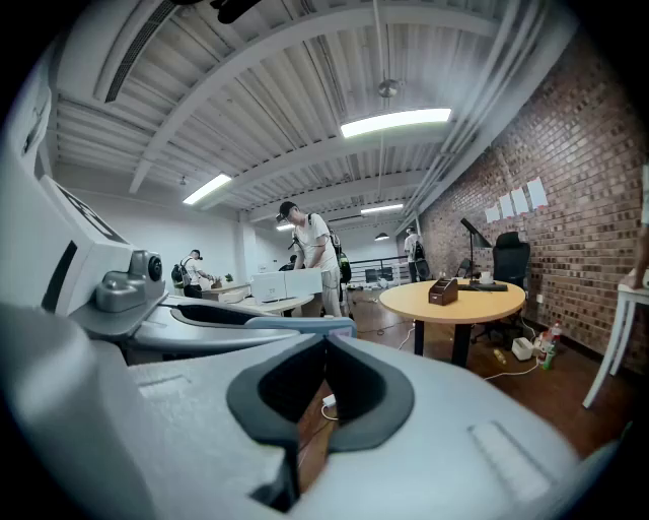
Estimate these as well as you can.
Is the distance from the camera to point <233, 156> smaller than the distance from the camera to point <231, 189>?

Yes

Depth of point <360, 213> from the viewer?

Roughly 5.27 m

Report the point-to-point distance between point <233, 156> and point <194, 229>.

Roughly 2.06 m

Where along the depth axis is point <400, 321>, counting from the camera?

Roughly 2.25 m

